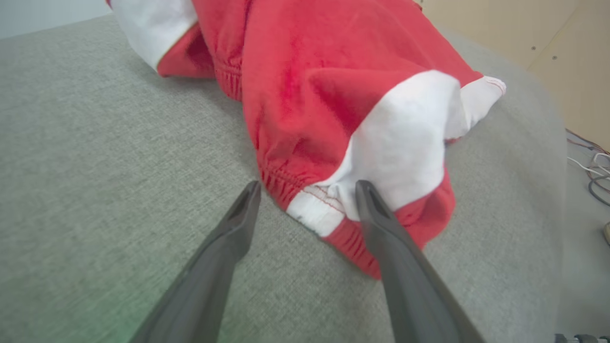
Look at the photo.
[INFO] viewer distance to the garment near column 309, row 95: 103 millimetres.
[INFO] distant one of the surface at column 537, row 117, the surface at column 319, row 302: The surface at column 537, row 117.
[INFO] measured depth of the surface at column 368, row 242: 89 millimetres.
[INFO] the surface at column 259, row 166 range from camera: 116 millimetres.
